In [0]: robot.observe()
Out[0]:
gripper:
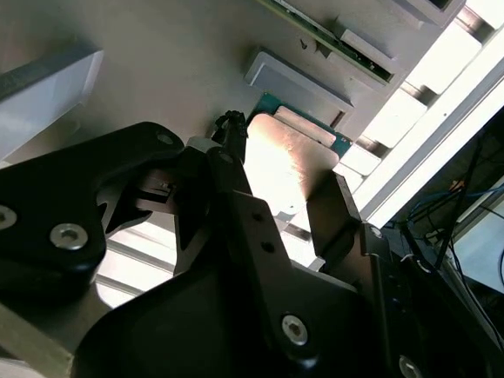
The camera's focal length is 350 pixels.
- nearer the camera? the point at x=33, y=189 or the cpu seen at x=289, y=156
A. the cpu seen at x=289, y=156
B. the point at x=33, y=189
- B.
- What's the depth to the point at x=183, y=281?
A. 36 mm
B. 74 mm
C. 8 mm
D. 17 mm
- B.
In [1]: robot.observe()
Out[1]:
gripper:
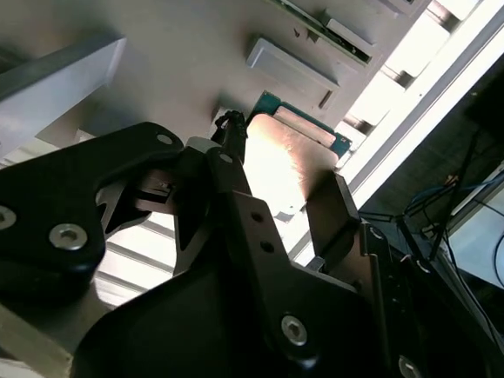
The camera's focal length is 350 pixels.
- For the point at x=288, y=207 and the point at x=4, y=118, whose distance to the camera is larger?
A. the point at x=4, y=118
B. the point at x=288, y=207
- B.
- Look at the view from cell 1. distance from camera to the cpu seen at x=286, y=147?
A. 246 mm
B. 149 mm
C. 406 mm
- B.
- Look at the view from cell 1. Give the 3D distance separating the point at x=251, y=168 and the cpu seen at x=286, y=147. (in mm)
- 18 mm.
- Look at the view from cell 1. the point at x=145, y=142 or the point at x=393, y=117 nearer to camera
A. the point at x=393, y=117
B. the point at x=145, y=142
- B.
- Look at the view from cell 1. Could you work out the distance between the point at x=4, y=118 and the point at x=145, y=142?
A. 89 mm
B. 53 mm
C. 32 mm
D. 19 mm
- B.
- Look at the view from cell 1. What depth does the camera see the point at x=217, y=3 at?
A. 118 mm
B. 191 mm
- B.
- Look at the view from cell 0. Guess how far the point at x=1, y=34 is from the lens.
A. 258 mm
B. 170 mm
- B.
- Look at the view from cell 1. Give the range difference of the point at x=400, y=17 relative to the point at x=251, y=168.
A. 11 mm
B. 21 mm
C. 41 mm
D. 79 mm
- C.
